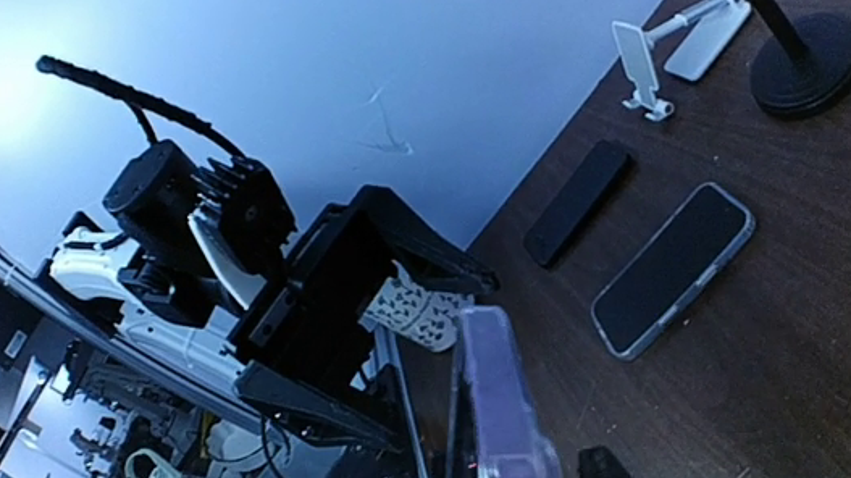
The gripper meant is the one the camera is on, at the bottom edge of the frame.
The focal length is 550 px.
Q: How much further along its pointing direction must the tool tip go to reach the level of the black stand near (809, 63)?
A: That'd be 327mm.
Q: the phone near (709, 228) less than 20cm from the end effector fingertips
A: No.
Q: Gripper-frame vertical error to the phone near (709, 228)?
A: Go 104mm down.
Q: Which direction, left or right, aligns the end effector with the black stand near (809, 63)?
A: Should be right.
